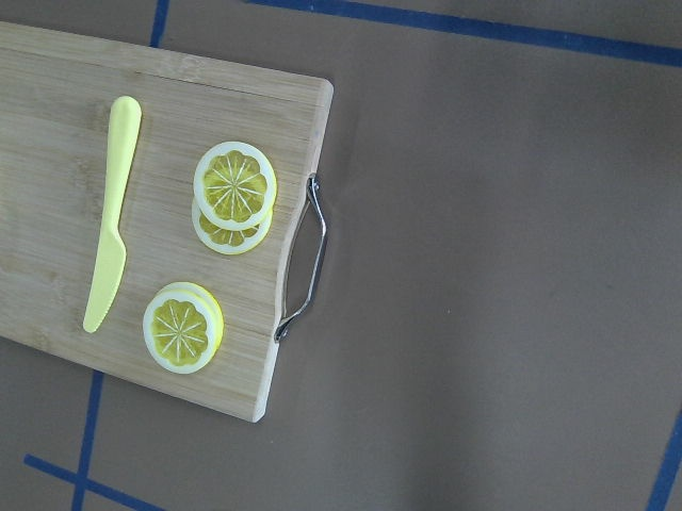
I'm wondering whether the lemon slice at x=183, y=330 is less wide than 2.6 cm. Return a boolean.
false
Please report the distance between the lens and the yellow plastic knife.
Roughly 34.3 cm from the viewpoint.
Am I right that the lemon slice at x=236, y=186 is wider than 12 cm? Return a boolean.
false
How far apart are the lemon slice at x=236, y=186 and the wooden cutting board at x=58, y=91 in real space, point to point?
16.3 cm or so.
